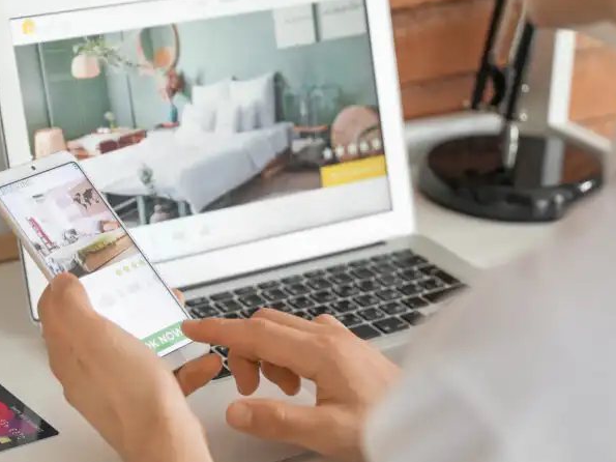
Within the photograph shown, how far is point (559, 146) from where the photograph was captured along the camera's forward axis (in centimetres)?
135

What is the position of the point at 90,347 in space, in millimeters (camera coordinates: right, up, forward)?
(-157, -84, 779)

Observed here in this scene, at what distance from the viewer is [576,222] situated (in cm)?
42

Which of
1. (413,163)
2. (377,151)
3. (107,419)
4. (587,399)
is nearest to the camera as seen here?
(587,399)

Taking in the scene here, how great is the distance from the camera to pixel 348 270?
1100mm

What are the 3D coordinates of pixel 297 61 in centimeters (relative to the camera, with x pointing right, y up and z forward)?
(-1, 17, 112)

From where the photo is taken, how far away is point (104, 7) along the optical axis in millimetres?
1013

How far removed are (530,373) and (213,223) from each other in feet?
2.31

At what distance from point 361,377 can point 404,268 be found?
0.33 metres

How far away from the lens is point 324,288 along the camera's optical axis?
106 centimetres

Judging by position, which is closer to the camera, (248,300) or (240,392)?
(240,392)

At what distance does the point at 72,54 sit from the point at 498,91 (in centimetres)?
58

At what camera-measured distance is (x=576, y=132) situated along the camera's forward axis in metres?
1.49

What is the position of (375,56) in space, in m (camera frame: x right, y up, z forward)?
(0.07, 0.19, 1.16)

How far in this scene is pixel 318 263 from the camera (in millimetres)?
1119

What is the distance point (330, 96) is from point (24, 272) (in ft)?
1.21

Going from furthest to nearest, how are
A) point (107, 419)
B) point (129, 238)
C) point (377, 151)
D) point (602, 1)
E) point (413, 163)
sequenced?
point (413, 163)
point (377, 151)
point (129, 238)
point (107, 419)
point (602, 1)

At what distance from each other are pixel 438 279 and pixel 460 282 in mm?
22

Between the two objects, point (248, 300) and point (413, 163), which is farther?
point (413, 163)

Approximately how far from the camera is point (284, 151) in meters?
1.12

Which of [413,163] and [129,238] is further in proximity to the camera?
[413,163]

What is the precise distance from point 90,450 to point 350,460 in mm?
196

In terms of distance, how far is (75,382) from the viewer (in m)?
0.79
